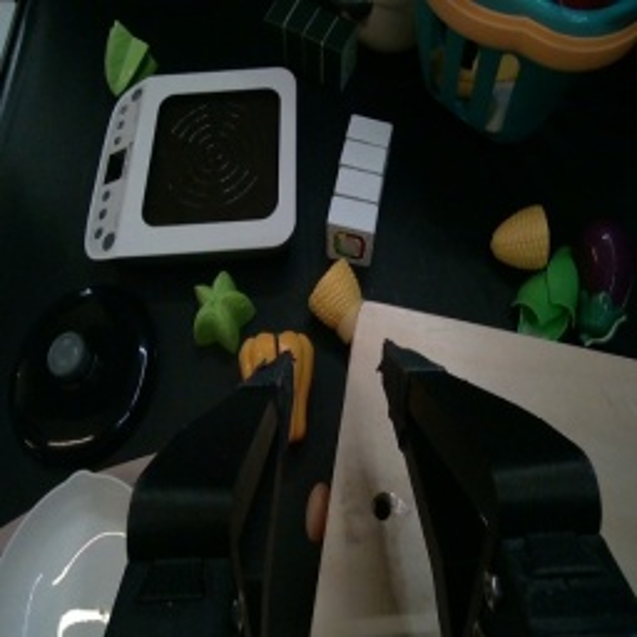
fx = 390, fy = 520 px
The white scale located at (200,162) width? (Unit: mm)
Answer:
Roughly 177 mm
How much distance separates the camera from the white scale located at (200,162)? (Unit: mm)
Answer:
Roughly 330 mm
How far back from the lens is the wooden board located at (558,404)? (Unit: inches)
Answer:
Roughly 6.5 in
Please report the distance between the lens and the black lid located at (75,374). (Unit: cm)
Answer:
Roughly 27.4 cm
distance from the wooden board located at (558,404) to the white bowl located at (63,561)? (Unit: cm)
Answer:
Roughly 29.6 cm
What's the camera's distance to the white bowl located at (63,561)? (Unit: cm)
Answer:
Roughly 25.0 cm
